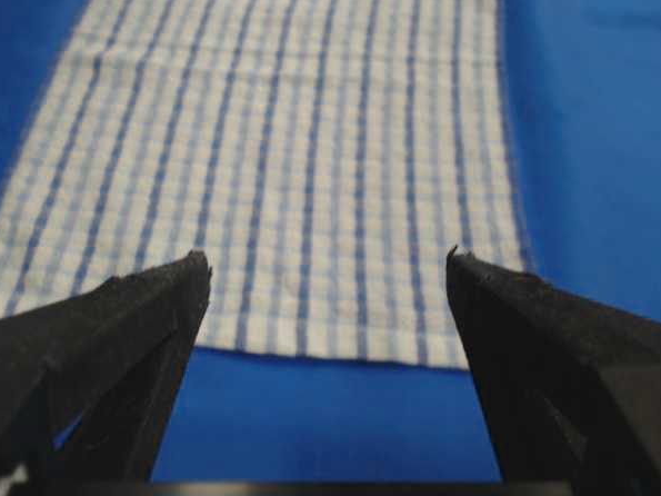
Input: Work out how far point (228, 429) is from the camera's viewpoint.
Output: 29.5 cm
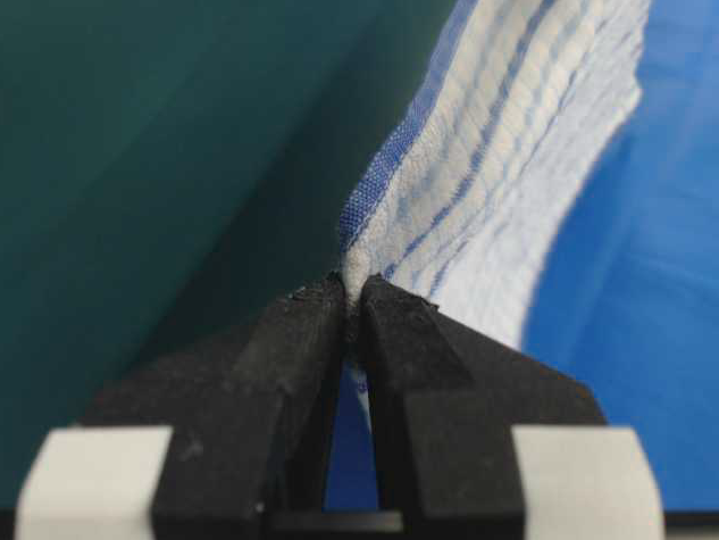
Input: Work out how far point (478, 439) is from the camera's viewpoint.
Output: 8.5 cm
